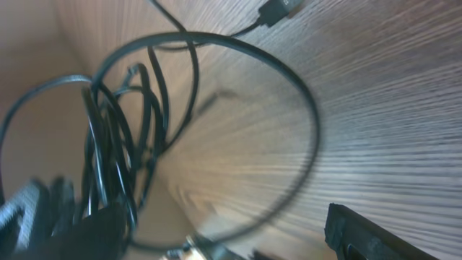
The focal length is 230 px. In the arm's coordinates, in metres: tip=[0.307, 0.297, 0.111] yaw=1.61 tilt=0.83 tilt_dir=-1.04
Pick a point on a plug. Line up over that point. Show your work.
Plug: at (276, 10)
Where the gripper would land: (354, 90)
Offset right in the picture ≈ -0.069 m
Offset up in the picture ≈ 0.035 m
Picture right, in the arm's axes = (cos(yaw), sin(yaw)) = (cos(1.61), sin(1.61)) = (-0.039, 0.999)
Picture up, in the arm's axes = (-sin(yaw), cos(yaw)) = (-0.999, -0.039)
Move = offset right * picture right + offset up * picture up = -0.069 * (-0.039, 0.999) + 0.035 * (-0.999, -0.039) = (-0.032, -0.070) m
Target = tip + move = (0.307, 0.297) + (-0.032, -0.070) = (0.275, 0.227) m
Length of the move = sqrt((-0.032)^2 + (-0.070)^2) = 0.077 m
Lined up before moving (within 0.02 m)? 0.077 >= 0.02, so no
